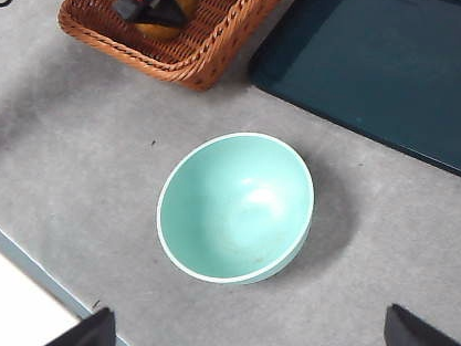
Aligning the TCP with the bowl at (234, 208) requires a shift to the left.
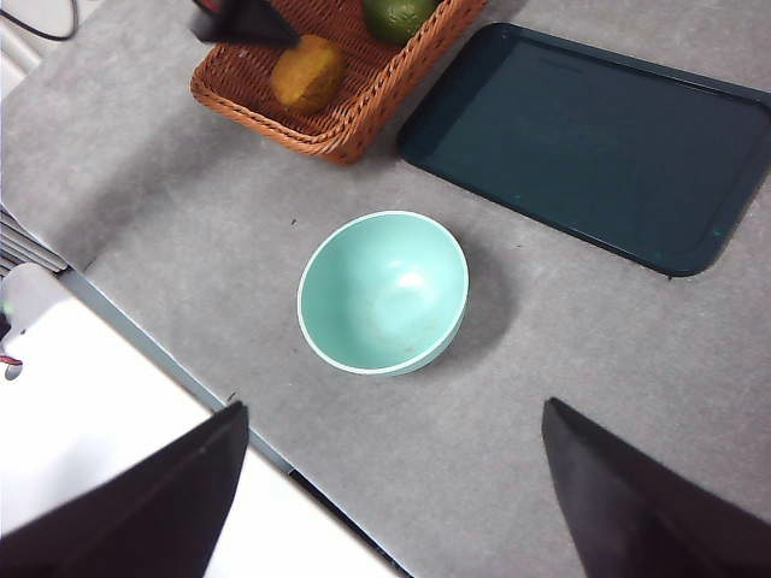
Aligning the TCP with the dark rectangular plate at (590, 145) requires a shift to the right.
